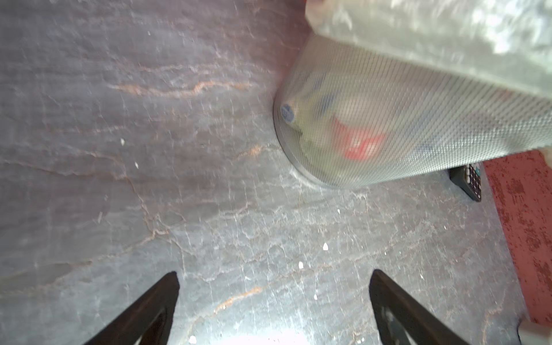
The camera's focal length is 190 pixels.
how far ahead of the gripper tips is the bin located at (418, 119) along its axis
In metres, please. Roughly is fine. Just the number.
0.09
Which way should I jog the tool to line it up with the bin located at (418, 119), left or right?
right
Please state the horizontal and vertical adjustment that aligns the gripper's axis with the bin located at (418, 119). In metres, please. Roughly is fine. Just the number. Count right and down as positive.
[0.12, -0.05]
